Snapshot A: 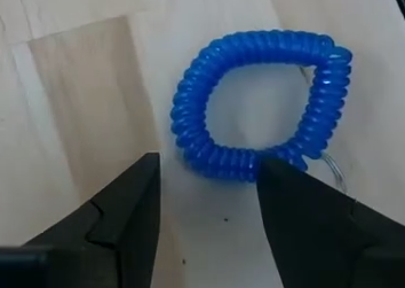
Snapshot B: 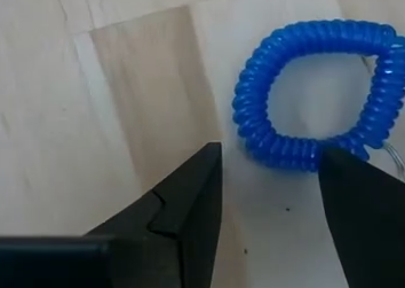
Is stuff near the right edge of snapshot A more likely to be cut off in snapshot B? yes
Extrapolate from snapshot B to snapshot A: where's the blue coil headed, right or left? left
